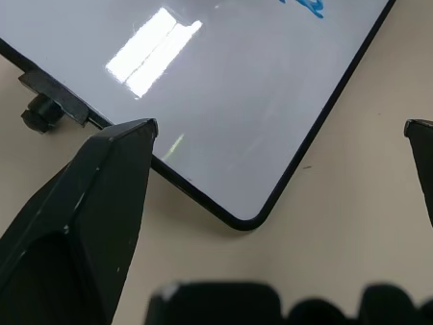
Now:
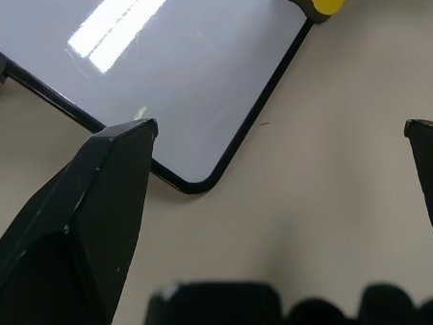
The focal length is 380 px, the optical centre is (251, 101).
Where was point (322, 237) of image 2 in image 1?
[364, 278]
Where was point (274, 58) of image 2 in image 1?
[318, 104]
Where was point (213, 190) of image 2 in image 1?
[260, 228]
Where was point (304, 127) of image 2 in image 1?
[346, 170]
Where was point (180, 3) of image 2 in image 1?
[234, 55]
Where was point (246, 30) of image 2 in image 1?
[293, 78]
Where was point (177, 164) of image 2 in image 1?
[229, 203]
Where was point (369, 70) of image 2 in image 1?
[408, 117]
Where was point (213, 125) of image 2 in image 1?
[261, 167]
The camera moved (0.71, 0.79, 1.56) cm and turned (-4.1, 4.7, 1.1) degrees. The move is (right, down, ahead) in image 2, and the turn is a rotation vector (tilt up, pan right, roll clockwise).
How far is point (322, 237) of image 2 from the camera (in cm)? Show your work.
Match in image 1: (364, 278)
Lens distortion: small
With the camera's turn undone = (364, 278) rotated by (4.1, -4.7, -1.1) degrees = (331, 241)
Shift in x = 331 − 322 = 9 px, too small to triangulate
Depth ≈ 14.9 cm
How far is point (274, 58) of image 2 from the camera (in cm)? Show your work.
Match in image 1: (318, 104)
Lens distortion: small
With the camera's turn undone = (318, 104) rotated by (4.1, -4.7, -1.1) degrees = (286, 76)
Shift in y = 76 − 58 = 18 px
Pixels from centre = 76 − 101 = -25 px
Depth = (focal length × move down − pixels from centre × move ahead) / shift = (380 × 0.79 − (-25) × 1.56) / 18 = (300.2 − (-39)) / 18 = 339.2 / 18 = 18.8 cm
